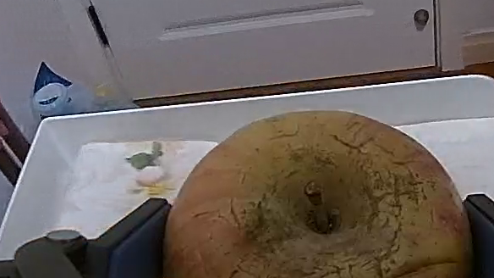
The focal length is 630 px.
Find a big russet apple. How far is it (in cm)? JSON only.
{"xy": [318, 242], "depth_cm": 12.0}
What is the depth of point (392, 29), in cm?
142.7
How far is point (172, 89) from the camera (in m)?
1.53
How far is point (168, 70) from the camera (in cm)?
149.0
